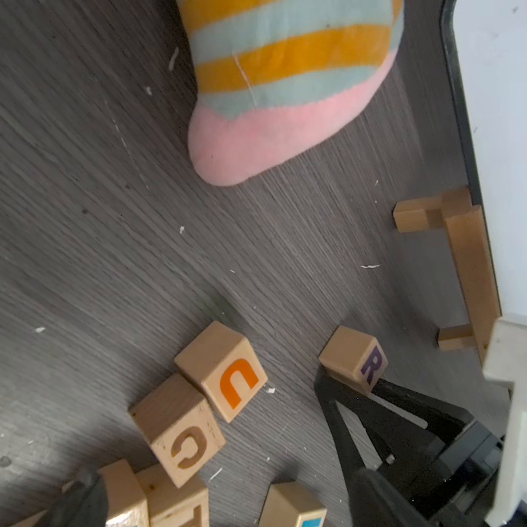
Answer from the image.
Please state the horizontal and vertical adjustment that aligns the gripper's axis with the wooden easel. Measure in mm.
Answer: I'd say 145 millimetres to the right and 35 millimetres up.
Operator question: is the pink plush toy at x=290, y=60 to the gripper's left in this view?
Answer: No
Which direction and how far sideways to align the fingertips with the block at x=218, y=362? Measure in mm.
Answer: 1 millimetre to the left or so.
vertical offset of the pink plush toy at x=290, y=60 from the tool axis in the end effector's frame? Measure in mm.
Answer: The up/down move of the end effector in its own frame that lines it up with the pink plush toy at x=290, y=60 is 101 millimetres up.
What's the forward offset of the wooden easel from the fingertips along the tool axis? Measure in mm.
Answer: 158 millimetres or so.
